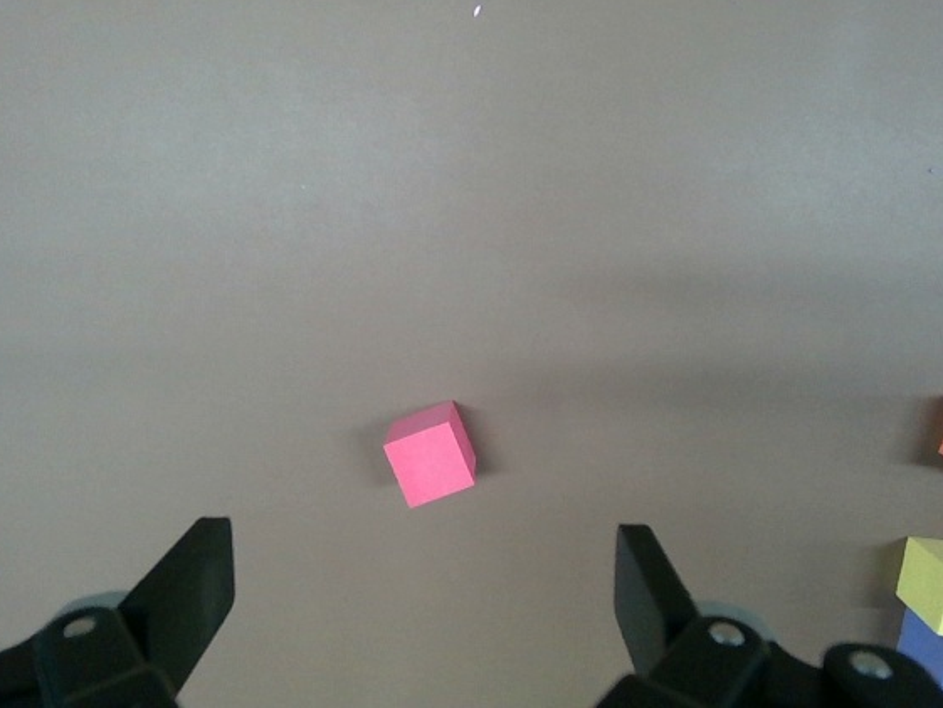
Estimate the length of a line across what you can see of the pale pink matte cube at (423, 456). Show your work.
Physical size ~ 6.5 cm
Opposite edges: (393, 468), (467, 440)
Apparent size = sqrt((467 - 393)**2 + (468 - 440)**2) = 79 px
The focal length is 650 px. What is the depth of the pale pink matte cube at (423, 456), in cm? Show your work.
Depth = focal length * physical size / apparent size = 650 * 6.5 / 79 = 53.5 cm
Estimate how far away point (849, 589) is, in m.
0.604
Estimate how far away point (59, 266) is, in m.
0.587
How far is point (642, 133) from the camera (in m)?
0.548
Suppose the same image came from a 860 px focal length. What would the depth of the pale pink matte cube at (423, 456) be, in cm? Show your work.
Depth = focal length * physical size / apparent size = 860 * 6.5 / 79 = 70.8 cm
